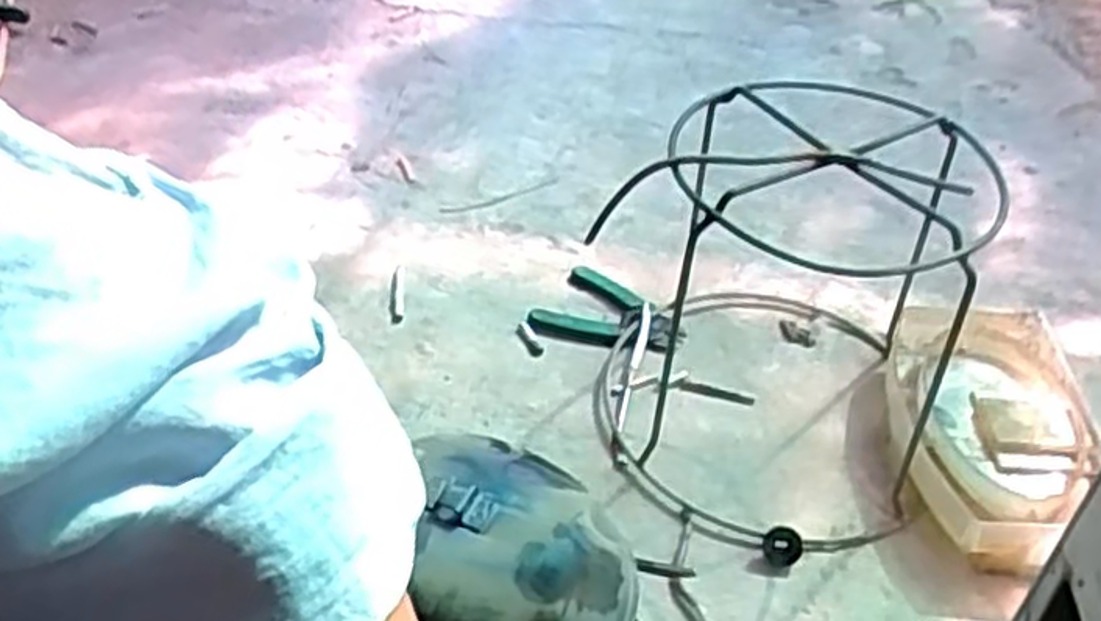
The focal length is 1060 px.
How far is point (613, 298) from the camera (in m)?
0.970
